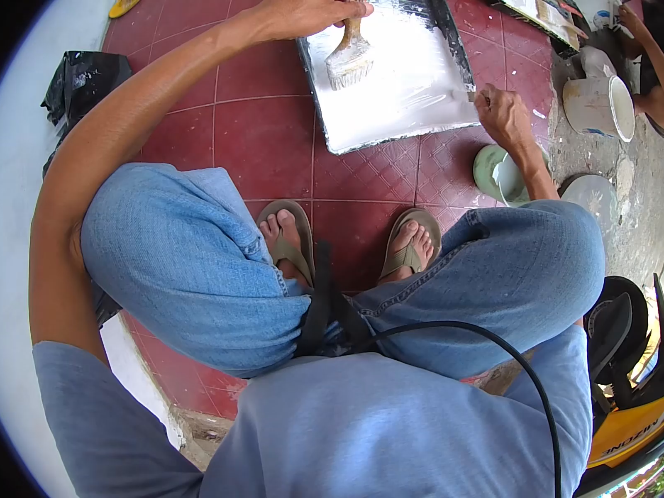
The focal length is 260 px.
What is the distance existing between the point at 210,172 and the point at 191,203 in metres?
0.087

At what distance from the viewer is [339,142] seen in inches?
14.82

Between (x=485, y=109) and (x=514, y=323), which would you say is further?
(x=485, y=109)

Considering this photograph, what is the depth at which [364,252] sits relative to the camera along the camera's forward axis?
51.8cm

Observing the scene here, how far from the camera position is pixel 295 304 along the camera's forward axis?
256 millimetres

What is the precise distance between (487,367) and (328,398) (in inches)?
5.94

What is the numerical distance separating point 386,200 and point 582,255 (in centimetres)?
39.4

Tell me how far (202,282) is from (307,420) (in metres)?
0.127

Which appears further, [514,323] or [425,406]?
[425,406]

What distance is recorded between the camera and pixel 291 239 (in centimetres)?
46.9

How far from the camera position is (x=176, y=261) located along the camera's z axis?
14.2 centimetres

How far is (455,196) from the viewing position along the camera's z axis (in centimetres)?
47.2

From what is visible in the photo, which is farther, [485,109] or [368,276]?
[368,276]

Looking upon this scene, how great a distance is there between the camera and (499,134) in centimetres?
25.6

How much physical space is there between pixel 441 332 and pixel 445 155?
0.372 meters

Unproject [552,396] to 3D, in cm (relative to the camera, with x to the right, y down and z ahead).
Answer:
(19.8, 13.8, 13.7)

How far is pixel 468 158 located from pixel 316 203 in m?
0.319

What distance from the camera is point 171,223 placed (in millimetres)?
139

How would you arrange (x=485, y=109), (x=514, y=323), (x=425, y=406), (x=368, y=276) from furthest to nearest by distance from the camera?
(x=368, y=276), (x=485, y=109), (x=425, y=406), (x=514, y=323)

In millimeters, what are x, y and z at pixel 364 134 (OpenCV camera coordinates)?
(50, -186, 383)

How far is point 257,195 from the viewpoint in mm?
470

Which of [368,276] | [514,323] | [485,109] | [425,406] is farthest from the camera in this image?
[368,276]

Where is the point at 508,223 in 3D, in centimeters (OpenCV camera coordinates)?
(13.2, -2.0, 15.8)
